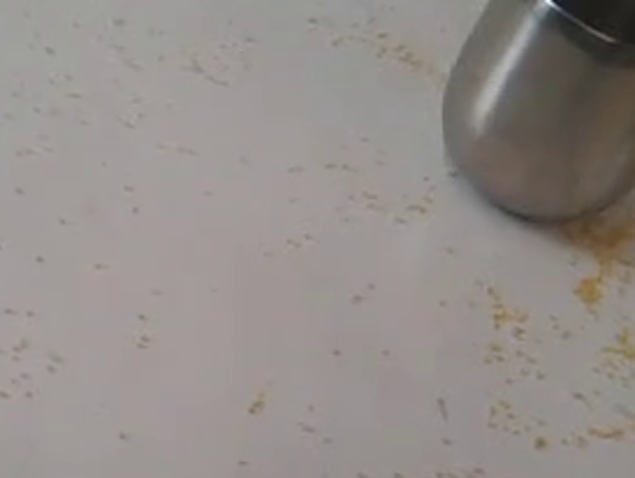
> Range to the steel cup at pixel (x=578, y=75) (mm)? Reply in plain English.
The steel cup at pixel (x=578, y=75) lies at roughly 346 mm from the camera.
> depth from camera for point (x=608, y=237)
I need it in mm. Reply in plain English.
The z-distance from the camera to point (x=608, y=237) is 396 mm.
